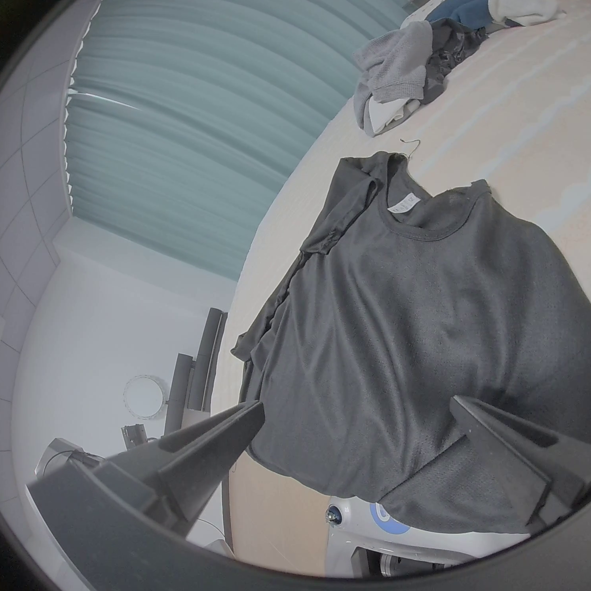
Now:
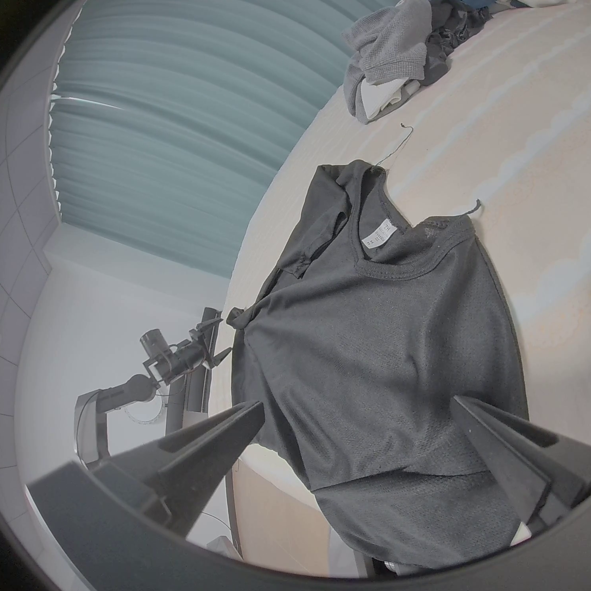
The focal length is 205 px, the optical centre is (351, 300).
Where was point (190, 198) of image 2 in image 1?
[201, 200]
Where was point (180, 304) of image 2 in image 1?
[186, 304]
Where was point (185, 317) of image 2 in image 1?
[192, 318]
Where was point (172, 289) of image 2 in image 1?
[179, 289]
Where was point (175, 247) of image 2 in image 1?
[184, 247]
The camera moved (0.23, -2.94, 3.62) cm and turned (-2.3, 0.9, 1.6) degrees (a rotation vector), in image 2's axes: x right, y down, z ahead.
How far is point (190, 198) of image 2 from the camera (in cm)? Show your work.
In image 1: (201, 200)
Lens distortion: too large to triangulate
Depth: about 143.8 cm
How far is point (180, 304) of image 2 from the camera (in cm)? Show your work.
In image 1: (186, 304)
Lens distortion: too large to triangulate
Depth: about 200.4 cm
